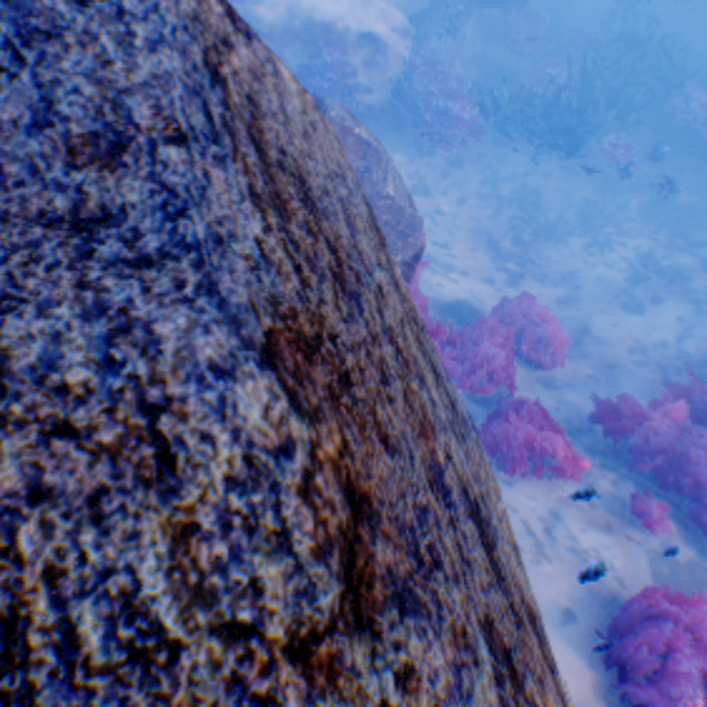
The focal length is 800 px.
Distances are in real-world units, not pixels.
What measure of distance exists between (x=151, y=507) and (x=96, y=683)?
244 millimetres

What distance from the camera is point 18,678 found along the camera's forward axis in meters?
1.25

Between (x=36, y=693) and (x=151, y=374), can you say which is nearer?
(x=36, y=693)

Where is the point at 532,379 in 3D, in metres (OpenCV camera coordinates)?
(2.40, 0.30, 10.47)

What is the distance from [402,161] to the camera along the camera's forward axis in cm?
1571

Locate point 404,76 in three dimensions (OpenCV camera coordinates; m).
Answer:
(1.11, -5.88, 16.23)

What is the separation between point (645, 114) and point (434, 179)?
206 inches

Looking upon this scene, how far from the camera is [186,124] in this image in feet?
5.39

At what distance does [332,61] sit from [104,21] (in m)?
14.4

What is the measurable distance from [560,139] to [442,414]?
1425cm

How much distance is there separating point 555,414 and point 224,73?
8.33 meters

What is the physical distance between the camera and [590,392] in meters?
10.4

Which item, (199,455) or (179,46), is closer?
(199,455)

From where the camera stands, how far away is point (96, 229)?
1.50m

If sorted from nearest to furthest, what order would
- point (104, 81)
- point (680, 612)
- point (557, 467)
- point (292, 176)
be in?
point (104, 81) < point (292, 176) < point (680, 612) < point (557, 467)

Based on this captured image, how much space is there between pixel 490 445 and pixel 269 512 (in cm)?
700

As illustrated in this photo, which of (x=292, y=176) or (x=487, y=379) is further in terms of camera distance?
(x=487, y=379)

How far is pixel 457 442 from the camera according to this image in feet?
8.06

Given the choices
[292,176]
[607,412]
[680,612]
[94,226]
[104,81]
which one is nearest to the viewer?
[94,226]

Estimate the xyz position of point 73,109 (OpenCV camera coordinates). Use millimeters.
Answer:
(-547, -495, 1616)

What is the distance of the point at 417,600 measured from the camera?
1.66 m

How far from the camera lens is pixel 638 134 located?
15.9 m

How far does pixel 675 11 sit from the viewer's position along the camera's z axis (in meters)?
17.0
